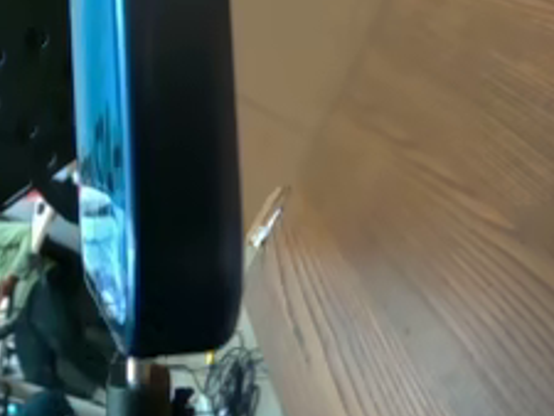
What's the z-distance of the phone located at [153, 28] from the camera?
Maybe 47 mm.
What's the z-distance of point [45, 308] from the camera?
Maybe 3192 mm.
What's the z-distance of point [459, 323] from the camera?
Maybe 556 mm.
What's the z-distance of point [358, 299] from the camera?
Maybe 682 mm.
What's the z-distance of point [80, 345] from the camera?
Maybe 3233 mm.
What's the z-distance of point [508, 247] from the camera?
Maybe 543 mm.
